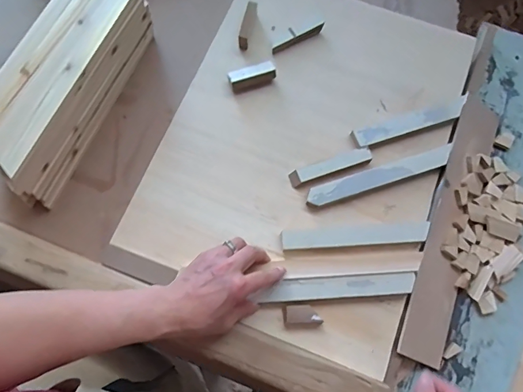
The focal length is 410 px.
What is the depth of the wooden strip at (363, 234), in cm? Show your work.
Endpoints: (281, 240), (428, 230)
Actual span ≈ 21.7 cm
Span in the image = √((428 - 281)² + (240 - 230)²) = 147 px
Depth = focal length × actual span / span in the image = 410 × 21.7 / 147 = 60.5 cm
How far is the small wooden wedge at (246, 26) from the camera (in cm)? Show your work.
Endpoints: (255, 2), (241, 50)
Actual span ≈ 8.5 cm
Span in the image = √((255 - 241)² + (50 - 2)²) = 50 px
Depth = focal length × actual span / span in the image = 410 × 8.5 / 50 = 69.7 cm
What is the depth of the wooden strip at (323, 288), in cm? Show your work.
Endpoints: (252, 294), (413, 284)
Actual span ≈ 22.6 cm
Span in the image = √((413 - 252)² + (294 - 284)²) = 161 px
Depth = focal length × actual span / span in the image = 410 × 22.6 / 161 = 57.6 cm
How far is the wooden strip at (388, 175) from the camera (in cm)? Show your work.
Endpoints: (306, 200), (450, 153)
Actual span ≈ 23.1 cm
Span in the image = √((450 - 306)² + (200 - 153)²) = 151 px
Depth = focal length × actual span / span in the image = 410 × 23.1 / 151 = 62.7 cm
